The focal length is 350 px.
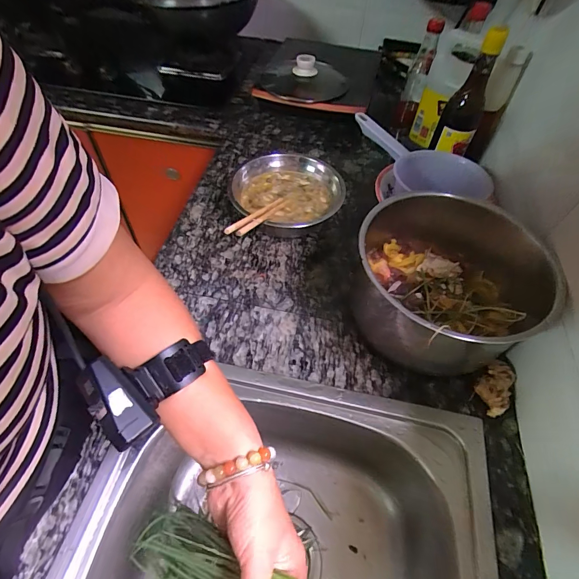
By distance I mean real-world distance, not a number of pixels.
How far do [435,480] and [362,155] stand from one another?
0.62 m

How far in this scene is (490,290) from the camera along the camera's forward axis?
0.50 metres

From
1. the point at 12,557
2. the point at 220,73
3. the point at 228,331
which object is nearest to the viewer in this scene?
the point at 12,557

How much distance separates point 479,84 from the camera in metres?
0.55

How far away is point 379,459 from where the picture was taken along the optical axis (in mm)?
471

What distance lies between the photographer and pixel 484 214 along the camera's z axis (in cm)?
48.8

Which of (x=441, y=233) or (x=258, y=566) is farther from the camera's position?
(x=441, y=233)

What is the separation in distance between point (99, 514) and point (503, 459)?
1.476ft

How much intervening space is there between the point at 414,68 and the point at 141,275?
2.399ft

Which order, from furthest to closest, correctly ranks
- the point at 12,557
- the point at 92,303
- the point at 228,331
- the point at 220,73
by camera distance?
the point at 220,73, the point at 228,331, the point at 12,557, the point at 92,303

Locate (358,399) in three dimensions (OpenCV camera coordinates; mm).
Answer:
(87, 139, 445)

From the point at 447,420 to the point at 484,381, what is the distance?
7.0 centimetres

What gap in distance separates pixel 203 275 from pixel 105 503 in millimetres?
311

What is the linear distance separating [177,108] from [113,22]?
10.43 inches

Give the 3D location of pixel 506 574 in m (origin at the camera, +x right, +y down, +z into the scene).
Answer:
(0.215, 0.282, 0.349)

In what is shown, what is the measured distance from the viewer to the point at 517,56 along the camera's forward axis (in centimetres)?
55.4

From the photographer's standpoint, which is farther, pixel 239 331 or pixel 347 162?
pixel 347 162

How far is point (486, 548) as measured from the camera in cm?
36.2

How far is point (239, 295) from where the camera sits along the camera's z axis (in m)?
0.54

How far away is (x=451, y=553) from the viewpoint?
14.45 inches

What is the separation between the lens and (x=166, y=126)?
31.25 inches

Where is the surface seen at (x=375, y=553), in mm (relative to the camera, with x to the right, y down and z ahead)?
(114, 351, 470)

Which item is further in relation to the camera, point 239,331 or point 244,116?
point 244,116
